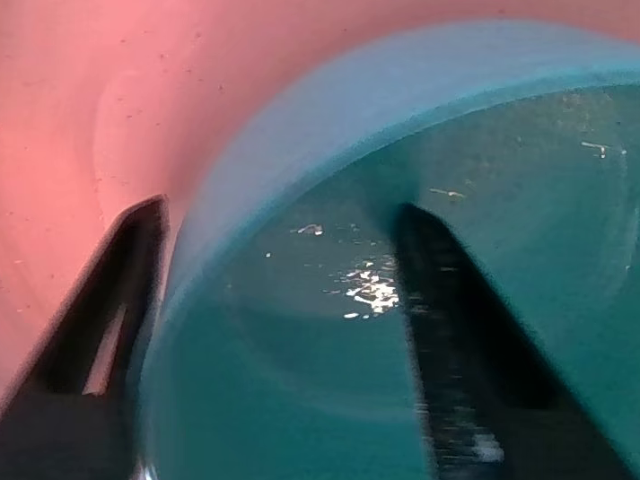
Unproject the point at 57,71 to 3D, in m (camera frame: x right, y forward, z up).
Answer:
(-0.055, 0.117, 0.036)

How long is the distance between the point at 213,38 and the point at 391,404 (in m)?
0.103

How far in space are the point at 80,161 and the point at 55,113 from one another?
0.47 inches

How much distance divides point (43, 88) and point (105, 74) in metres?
0.014

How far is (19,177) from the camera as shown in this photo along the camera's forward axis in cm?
12.6

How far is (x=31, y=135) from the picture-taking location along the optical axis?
12.2cm

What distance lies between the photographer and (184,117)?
4.98 inches

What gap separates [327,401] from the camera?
155 millimetres

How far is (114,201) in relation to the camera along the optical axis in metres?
0.131

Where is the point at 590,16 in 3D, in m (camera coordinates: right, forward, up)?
(0.054, 0.130, 0.045)

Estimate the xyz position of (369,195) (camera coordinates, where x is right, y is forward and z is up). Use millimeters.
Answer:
(10, 130, 10)

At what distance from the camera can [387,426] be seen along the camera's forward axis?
0.160 m

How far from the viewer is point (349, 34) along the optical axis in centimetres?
12.4

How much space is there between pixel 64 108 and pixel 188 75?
0.028m

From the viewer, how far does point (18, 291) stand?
0.452 feet

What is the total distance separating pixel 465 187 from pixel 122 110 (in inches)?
3.02

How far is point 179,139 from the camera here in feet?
0.421
